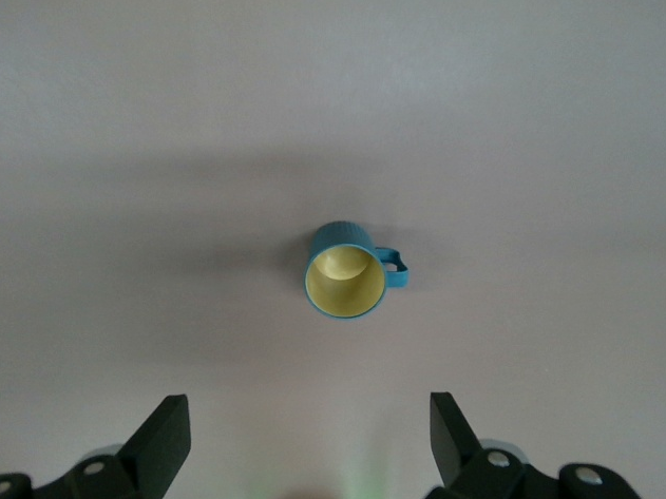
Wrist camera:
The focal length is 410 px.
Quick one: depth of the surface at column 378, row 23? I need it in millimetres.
about 416 millimetres

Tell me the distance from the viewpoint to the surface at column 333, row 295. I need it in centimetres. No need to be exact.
about 47 centimetres

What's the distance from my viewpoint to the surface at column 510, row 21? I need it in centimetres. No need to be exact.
about 42 centimetres

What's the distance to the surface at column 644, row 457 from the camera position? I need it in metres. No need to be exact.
about 0.60 metres

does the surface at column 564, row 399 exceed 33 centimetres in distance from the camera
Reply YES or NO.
YES

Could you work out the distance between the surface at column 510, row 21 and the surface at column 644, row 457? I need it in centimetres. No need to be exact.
about 64 centimetres

